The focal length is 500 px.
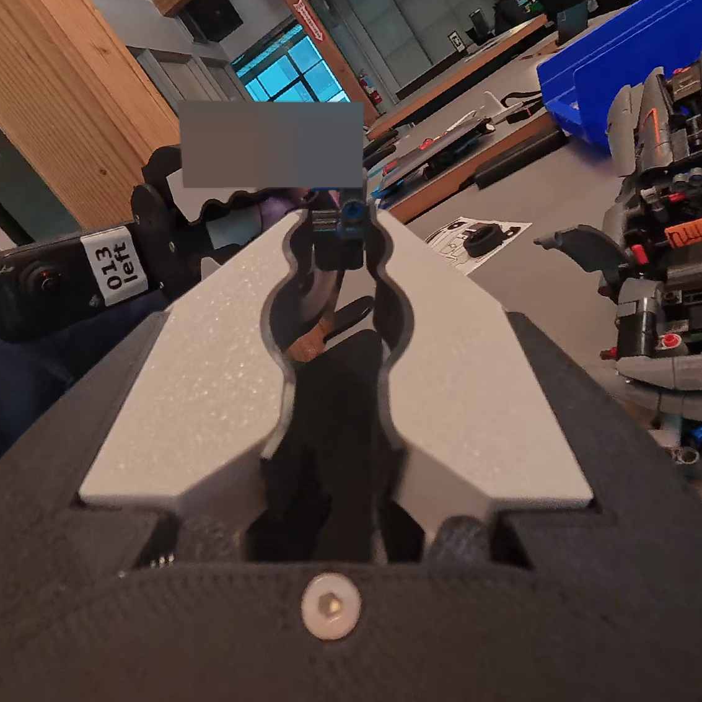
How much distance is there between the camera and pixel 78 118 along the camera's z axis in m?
0.656

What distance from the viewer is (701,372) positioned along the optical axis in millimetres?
196

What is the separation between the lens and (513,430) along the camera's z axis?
0.249 ft

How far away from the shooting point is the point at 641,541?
2.57 inches

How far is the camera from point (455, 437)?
75mm

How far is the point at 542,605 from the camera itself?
0.056m

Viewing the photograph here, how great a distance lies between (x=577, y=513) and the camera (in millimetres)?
68

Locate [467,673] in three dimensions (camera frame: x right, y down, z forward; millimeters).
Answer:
(10, 28, 51)

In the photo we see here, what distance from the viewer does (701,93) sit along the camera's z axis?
0.899ft

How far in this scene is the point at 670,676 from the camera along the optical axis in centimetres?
5.2
